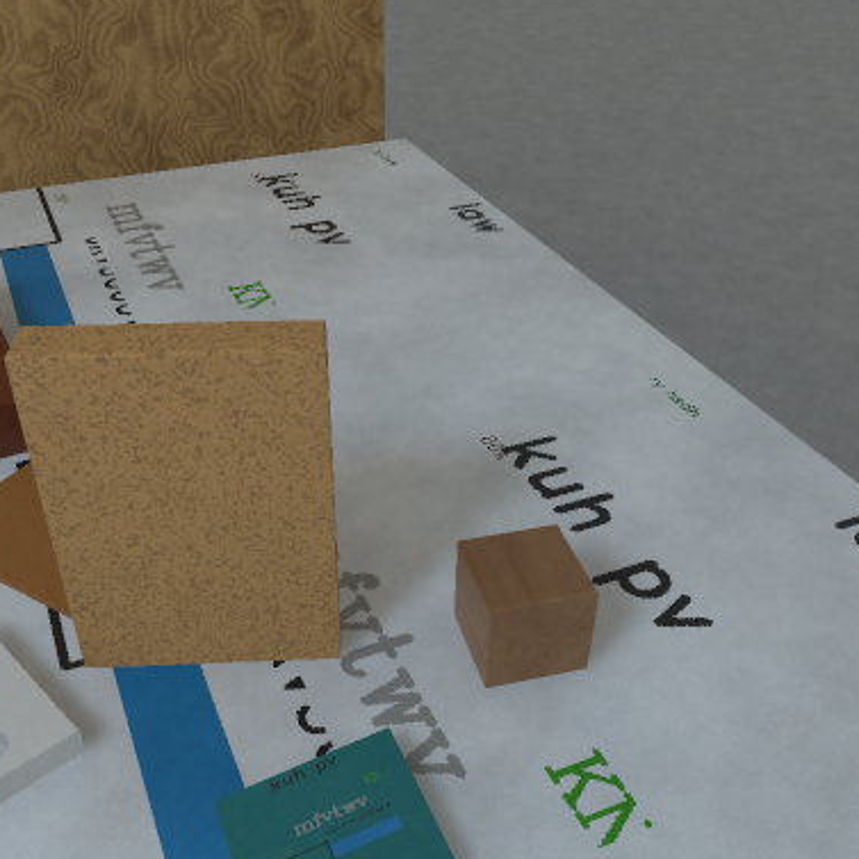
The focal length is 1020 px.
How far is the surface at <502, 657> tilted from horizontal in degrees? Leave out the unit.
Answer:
90
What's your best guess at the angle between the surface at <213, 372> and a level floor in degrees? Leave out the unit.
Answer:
90
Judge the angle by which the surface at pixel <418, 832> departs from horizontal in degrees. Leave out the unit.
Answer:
8
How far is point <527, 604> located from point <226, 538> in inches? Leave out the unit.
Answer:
3
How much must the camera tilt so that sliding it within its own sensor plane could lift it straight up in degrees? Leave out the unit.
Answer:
34
